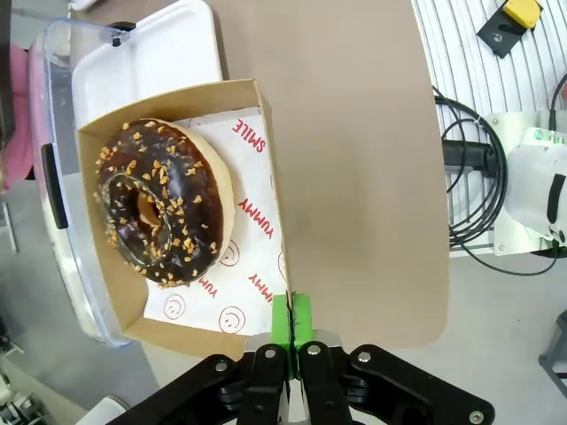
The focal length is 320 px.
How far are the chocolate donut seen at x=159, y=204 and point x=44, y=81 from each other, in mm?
Estimated: 289 millimetres.
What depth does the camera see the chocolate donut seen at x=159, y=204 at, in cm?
Roughly 14.3 centimetres from the viewpoint.
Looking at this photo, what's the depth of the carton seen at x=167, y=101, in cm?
Roughly 14.7 centimetres.
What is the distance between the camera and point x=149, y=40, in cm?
40.9 centimetres, roughly.
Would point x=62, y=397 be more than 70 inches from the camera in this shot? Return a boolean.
true
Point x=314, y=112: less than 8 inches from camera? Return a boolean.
false
